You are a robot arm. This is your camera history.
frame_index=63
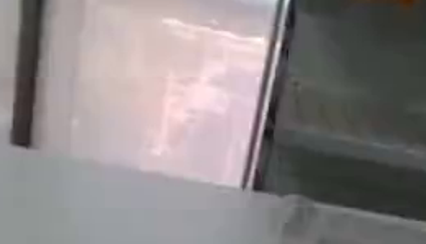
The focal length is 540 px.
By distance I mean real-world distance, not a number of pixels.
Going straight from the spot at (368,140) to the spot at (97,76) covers 36.4 in.
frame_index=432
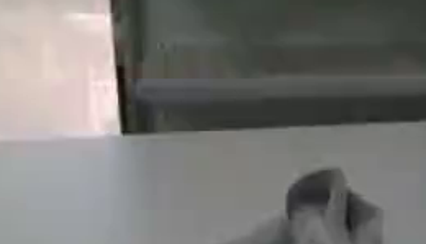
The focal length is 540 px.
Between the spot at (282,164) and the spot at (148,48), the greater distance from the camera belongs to the spot at (148,48).
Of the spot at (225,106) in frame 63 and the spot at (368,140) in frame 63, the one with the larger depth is the spot at (225,106) in frame 63.
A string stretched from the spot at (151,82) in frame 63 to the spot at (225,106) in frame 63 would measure 9.0 in.
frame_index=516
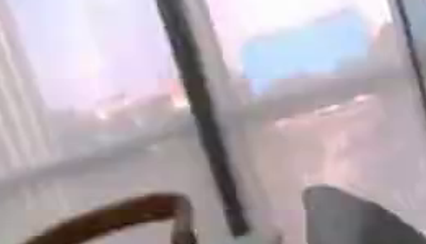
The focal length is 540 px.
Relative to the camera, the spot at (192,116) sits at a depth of 73.1 in.
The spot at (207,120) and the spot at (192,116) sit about 2.2 in from each other.
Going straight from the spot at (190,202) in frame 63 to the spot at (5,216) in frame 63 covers 5.7 in.
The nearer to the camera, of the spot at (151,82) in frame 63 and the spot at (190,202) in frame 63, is the spot at (190,202) in frame 63.
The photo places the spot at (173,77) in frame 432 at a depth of 47.2 in.
